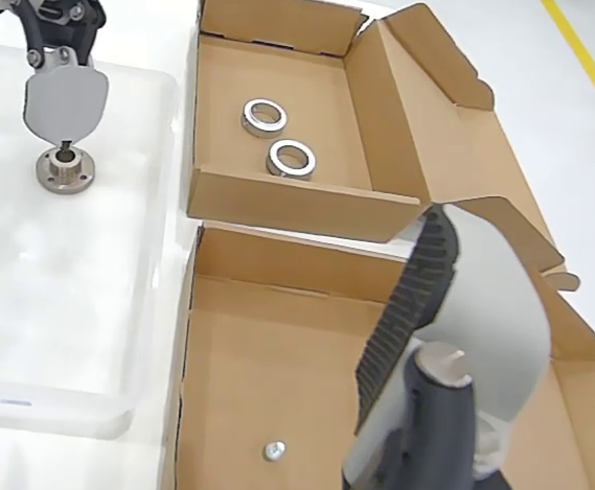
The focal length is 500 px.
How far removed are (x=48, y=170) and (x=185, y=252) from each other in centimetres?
14.8

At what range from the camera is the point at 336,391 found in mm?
423

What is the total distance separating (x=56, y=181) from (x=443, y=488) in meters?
0.437

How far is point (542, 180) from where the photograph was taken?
1.955 metres

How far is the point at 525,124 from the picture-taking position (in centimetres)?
213.3

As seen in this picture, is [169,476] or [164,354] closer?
[169,476]

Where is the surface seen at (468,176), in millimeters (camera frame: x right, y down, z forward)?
(199, -83, 650)

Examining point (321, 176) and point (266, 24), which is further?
point (266, 24)

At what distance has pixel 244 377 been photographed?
400 millimetres

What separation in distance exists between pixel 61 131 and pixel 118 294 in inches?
6.60

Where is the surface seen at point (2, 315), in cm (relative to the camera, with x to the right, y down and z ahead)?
(-23.2, 5.6, 35.7)

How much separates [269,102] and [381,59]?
152mm

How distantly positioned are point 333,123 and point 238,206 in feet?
0.685

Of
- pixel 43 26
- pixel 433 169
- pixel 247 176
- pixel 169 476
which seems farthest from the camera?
pixel 433 169

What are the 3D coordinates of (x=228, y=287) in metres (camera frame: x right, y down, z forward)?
(-0.065, 0.038, 0.439)

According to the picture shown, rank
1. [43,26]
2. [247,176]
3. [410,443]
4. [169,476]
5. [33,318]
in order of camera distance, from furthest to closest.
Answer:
1. [247,176]
2. [33,318]
3. [169,476]
4. [43,26]
5. [410,443]

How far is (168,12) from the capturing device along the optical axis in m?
0.646

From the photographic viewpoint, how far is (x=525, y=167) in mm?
1968

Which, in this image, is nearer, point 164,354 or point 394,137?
point 164,354

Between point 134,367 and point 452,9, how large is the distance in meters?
2.603

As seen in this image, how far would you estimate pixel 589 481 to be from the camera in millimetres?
508

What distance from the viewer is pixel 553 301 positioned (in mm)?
499

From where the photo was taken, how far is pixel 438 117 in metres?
0.678
